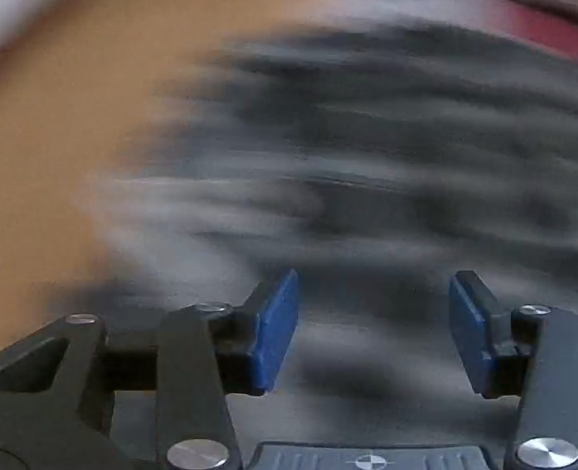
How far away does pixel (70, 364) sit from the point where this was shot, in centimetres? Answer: 8.6 centimetres
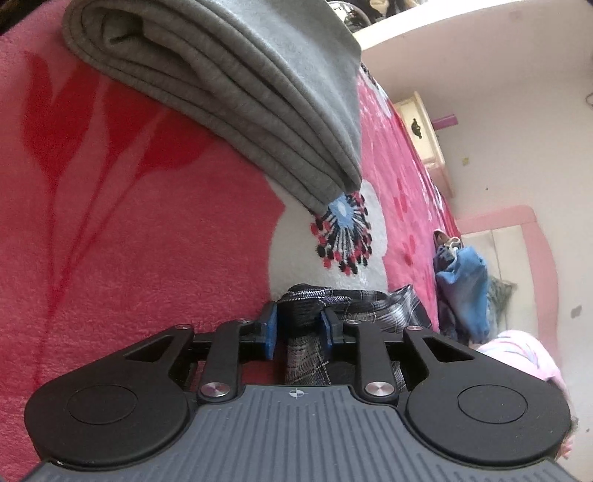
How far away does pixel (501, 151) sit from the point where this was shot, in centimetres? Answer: 136.7 centimetres
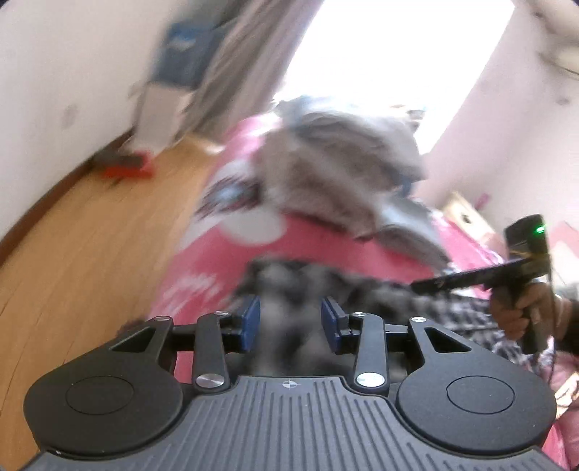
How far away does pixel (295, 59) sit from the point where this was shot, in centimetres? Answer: 144.7 centimetres
